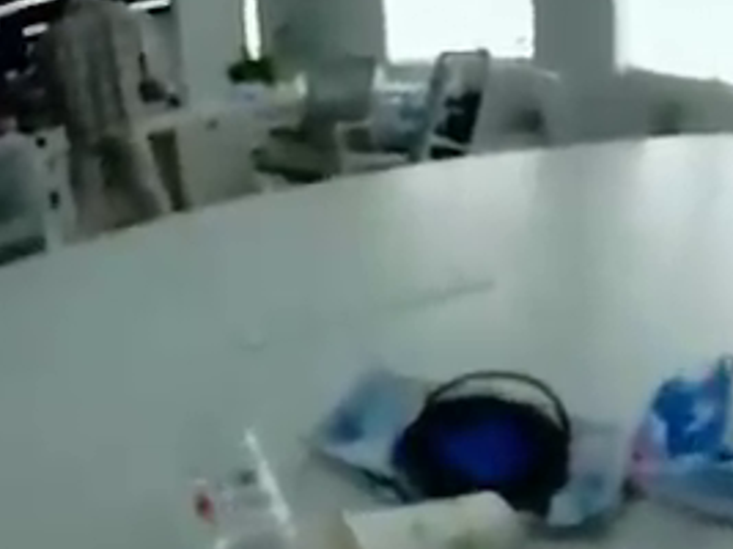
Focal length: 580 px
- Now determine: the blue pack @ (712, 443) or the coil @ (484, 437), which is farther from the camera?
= coil
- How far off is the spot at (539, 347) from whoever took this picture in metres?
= 0.51
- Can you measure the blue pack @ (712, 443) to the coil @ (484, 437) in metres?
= 0.15
